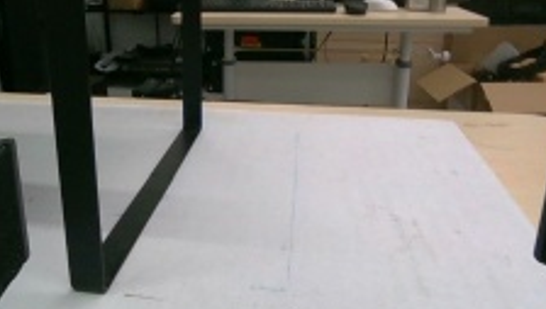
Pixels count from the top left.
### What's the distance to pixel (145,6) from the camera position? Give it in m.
2.920m

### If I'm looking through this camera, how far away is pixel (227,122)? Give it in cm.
42.7cm

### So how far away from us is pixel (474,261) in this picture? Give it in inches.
9.9in

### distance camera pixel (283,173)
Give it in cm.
33.7cm

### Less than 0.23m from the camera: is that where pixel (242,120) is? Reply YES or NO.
NO

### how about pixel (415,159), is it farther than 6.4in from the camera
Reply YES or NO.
YES

